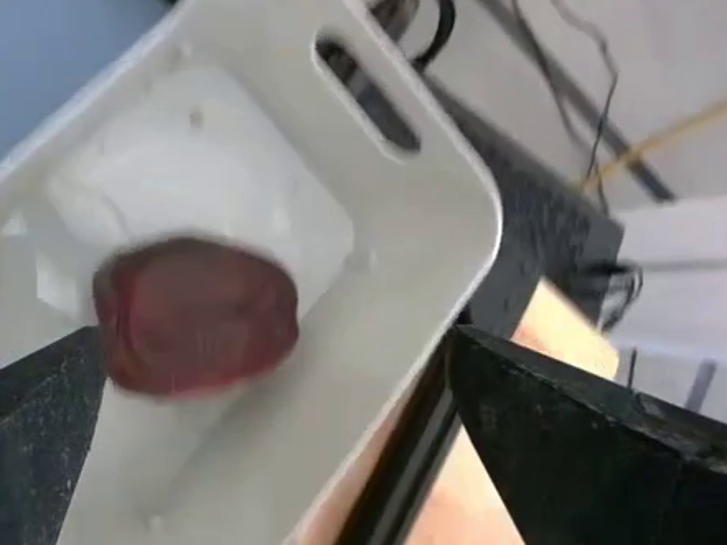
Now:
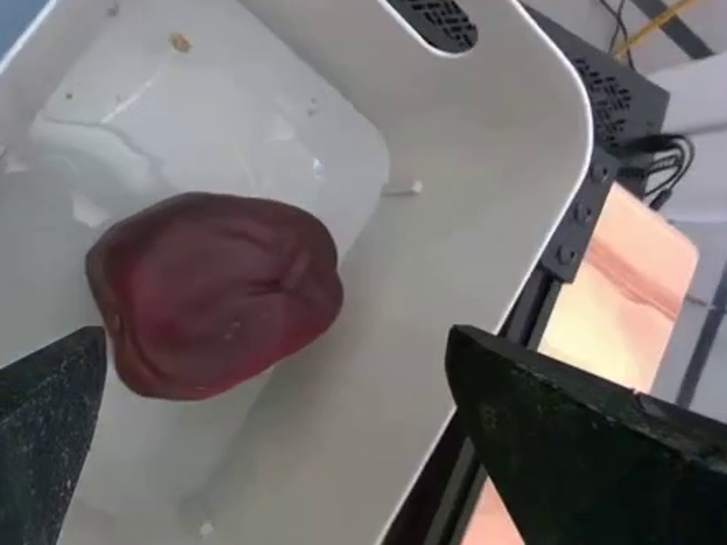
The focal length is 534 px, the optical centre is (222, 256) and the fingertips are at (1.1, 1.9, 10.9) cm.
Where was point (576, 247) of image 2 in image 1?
[504, 328]
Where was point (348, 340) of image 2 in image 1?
[302, 375]
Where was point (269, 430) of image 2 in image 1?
[229, 442]
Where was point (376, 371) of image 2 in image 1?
[321, 398]
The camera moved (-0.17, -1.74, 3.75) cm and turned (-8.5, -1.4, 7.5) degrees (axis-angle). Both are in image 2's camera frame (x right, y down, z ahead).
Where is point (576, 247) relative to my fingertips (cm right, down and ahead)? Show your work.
Match in image 1: (504, 328)
Lens distortion: small
With the camera's turn undone = (504, 328) rotated by (8.5, 1.4, -7.5) degrees = (522, 210)
Disparity in x = 522 - 576 = -54 px
Pixels from centre = 522 - 222 = 300 px
Depth = (focal length · move right - pixels from centre · move ahead) / disparity = (534 · (-0.17) - 300 · 3.75) / (-54) = (-90.78 - 1125) / (-54) = -1215.78 / (-54) = 22.5 cm
Right of the camera ≈ 15.1 cm
Down from the camera ≈ -0.4 cm
From the fingertips = (right, down, depth) - fingertips = (15.1, -0.4, 22.5) - (1.1, 1.9, 10.9) = (14.0, -2.3, 11.6) cm
Between the fingers? no
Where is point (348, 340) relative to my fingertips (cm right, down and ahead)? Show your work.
Match in image 1: (302, 375)
Lens distortion: small
With the camera's turn undone = (302, 375) rotated by (8.5, 1.4, -7.5) degrees = (323, 282)
Disparity in y = 282 - 340 = -58 px
Pixels from centre = 282 - 256 = 26 px
Depth = (focal length · move down - pixels from centre · move ahead) / disparity = (534 · (-1.74) - 26 · 3.75) / (-58) = (-929.16 - 97.5) / (-58) = -1026.66 / (-58) = 17.7 cm
Right of the camera = (x - centre x) · depth / focal length = (348 - 222) · 17.7 / 534 = 4.2 cm
Down from the camera = (y - centre y) · depth / focal length = (340 - 256) · 17.7 / 534 = 2.8 cm
From the fingertips = (right, down, depth) - fingertips = (4.2, 2.8, 17.7) - (1.1, 1.9, 10.9) = (3.1, 0.9, 6.8) cm
Between the fingers? no
